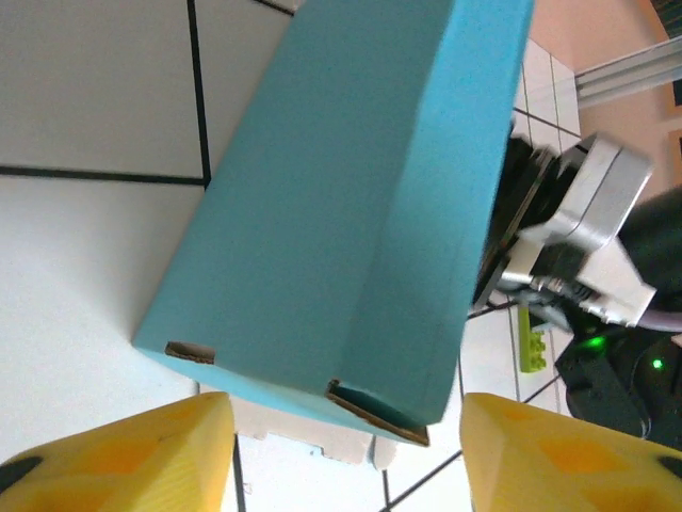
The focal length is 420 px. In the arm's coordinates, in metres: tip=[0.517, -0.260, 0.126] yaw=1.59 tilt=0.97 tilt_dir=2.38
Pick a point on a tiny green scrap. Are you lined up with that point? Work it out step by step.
Tiny green scrap: at (530, 341)
Where the gripper would land if lowered straight down: (148, 372)
Error right in the image ≈ 0.361 m
Error up in the image ≈ 0.004 m
Image right, in the arm's axes = (cos(yaw), sin(yaw)) = (cos(1.59), sin(1.59)) = (-0.019, 1.000)
Image up, in the arm's axes = (-sin(yaw), cos(yaw)) = (-1.000, -0.019)
Move = error right * image right + error up * image up = 0.361 * (-0.019, 1.000) + 0.004 * (-1.000, -0.019) = (-0.011, 0.361) m
Target = tip + move = (0.517, -0.260) + (-0.011, 0.361) = (0.506, 0.101) m
Length of the move = sqrt((-0.011)^2 + 0.361^2) = 0.361 m
Lined up (within 0.02 m)? 0.361 >= 0.02, so no
